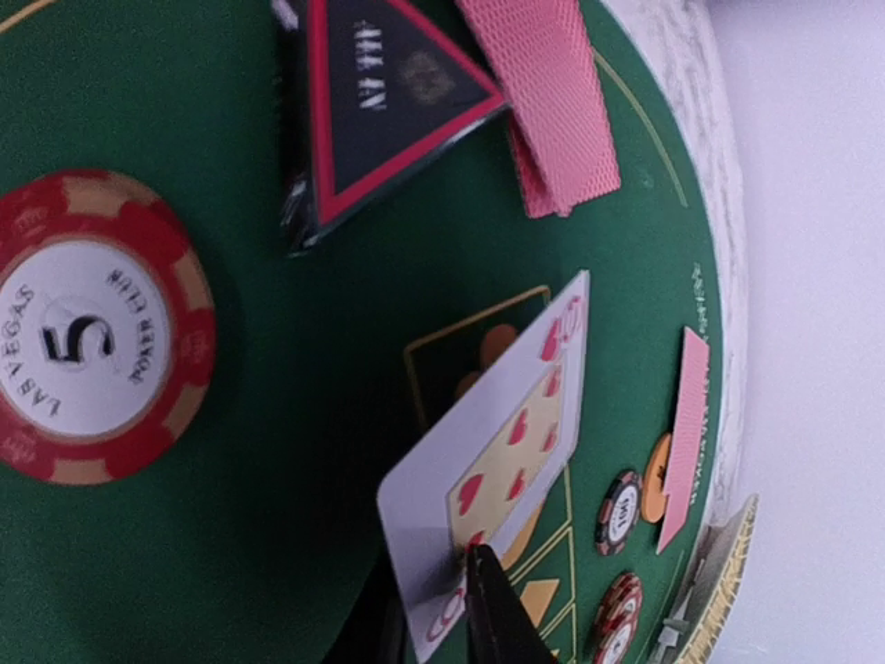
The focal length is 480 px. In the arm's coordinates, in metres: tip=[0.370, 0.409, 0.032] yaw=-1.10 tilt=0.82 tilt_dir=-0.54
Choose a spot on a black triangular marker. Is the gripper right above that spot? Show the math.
Black triangular marker: pixel (387, 96)
Where the gripper would land: (436, 569)
Error right in the image: about -0.008 m
Error up in the image: about 0.096 m
Image right, in the arm's axes = (cos(yaw), sin(yaw)) = (cos(-1.10), sin(-1.10)) = (0.454, -0.891)
Image up, in the arm's axes = (-sin(yaw), cos(yaw)) = (0.891, 0.454)
Move = error right * image right + error up * image up = -0.008 * (0.454, -0.891) + 0.096 * (0.891, 0.454) = (0.082, 0.051) m
New position = tip + move = (0.370, 0.409) + (0.082, 0.051) = (0.452, 0.460) m
Distance to move = sqrt(0.082^2 + 0.051^2) = 0.097 m
Lined up (within 0.02 m)? 0.097 >= 0.02, so no
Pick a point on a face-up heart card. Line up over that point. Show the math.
Face-up heart card: pixel (498, 462)
Where the gripper would land: (436, 569)
Error right in the image: about 0.013 m
Error up in the image: about 0.023 m
Image right, in the arm's axes = (cos(yaw), sin(yaw)) = (cos(-1.10), sin(-1.10)) = (0.454, -0.891)
Image up, in the arm's axes = (-sin(yaw), cos(yaw)) = (0.891, 0.454)
Move = error right * image right + error up * image up = 0.013 * (0.454, -0.891) + 0.023 * (0.891, 0.454) = (0.026, -0.001) m
New position = tip + move = (0.370, 0.409) + (0.026, -0.001) = (0.396, 0.408) m
Distance to move = sqrt(0.026^2 + (-0.001)^2) = 0.026 m
Lined up before the move (within 0.02 m)? 0.026 >= 0.02, so no
